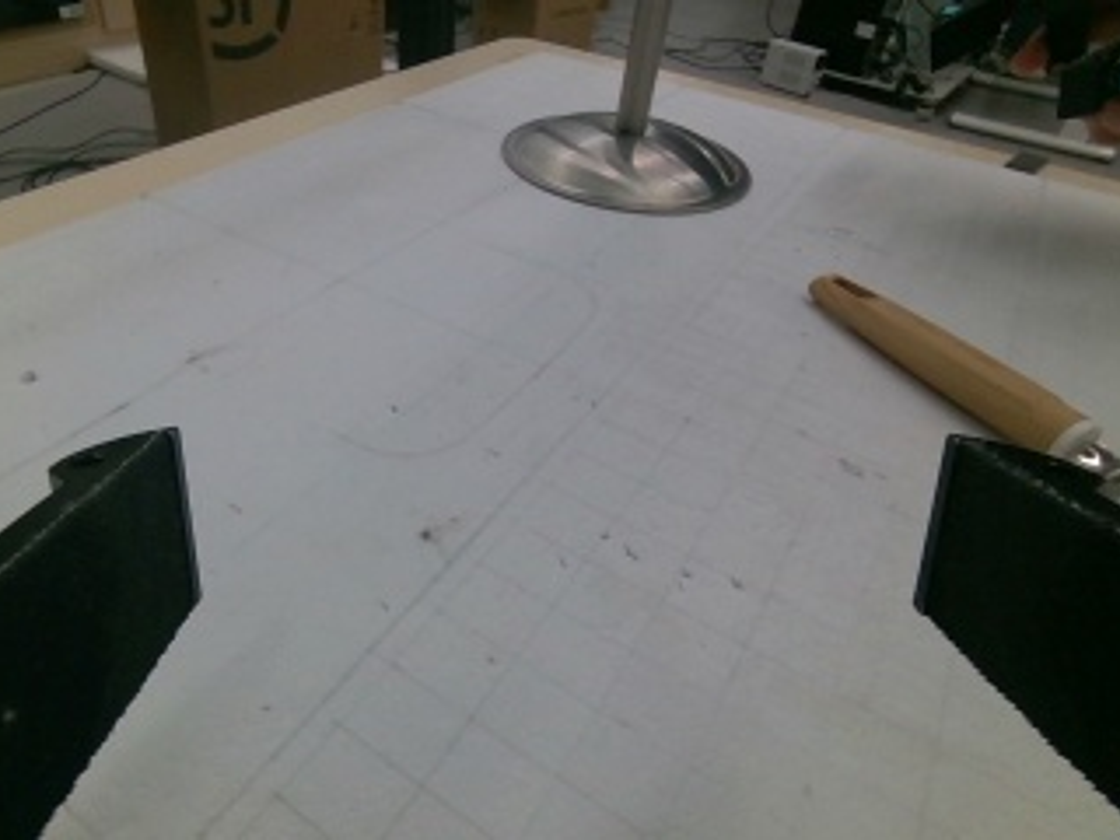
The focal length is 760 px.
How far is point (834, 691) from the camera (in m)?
0.190
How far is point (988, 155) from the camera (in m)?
0.527
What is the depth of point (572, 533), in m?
0.224
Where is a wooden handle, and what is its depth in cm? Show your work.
Position in the image: (967, 376)
Edge pixels: (810, 284), (1080, 446)
Size in the image = √((1080 − 810)² + (446 − 284)²) = 315 px
True size ≈ 12.1 cm
Distance = focal length × true size ÷ size in the image = 760 × 12.1 ÷ 315 = 29.2 cm
